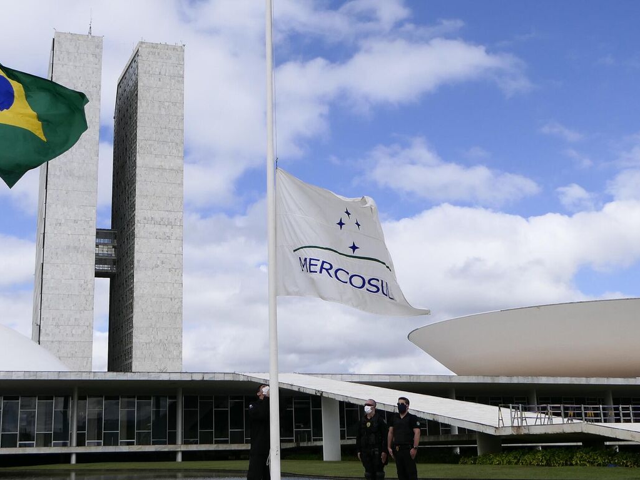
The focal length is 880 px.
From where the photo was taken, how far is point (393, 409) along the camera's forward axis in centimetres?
2443

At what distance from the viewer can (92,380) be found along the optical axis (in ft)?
101

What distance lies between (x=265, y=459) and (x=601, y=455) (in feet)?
42.1

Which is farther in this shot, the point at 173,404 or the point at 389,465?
the point at 173,404

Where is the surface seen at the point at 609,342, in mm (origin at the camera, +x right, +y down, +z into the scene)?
(11882, 4233, 37201)

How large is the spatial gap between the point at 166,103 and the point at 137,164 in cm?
574

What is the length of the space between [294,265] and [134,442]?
26793 mm

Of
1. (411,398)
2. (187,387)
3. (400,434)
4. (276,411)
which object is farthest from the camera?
(187,387)

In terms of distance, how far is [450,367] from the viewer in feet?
139

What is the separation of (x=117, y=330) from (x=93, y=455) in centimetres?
4086

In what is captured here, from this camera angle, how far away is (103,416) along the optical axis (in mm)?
33559

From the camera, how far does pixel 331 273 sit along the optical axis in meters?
9.30

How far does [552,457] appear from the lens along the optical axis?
21.2m

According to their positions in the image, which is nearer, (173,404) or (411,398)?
(411,398)

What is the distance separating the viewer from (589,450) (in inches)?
838

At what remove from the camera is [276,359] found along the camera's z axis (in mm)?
8616

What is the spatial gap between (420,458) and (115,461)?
1231cm

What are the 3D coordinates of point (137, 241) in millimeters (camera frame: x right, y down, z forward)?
(-14203, 143, 67737)

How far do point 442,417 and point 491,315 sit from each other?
60.0ft

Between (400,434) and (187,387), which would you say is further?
(187,387)

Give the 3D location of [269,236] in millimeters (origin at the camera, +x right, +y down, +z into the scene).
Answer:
(-514, -38, 8837)

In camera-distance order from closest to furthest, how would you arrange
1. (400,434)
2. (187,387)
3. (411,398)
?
(400,434), (411,398), (187,387)

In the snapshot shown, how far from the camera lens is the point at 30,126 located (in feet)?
31.7
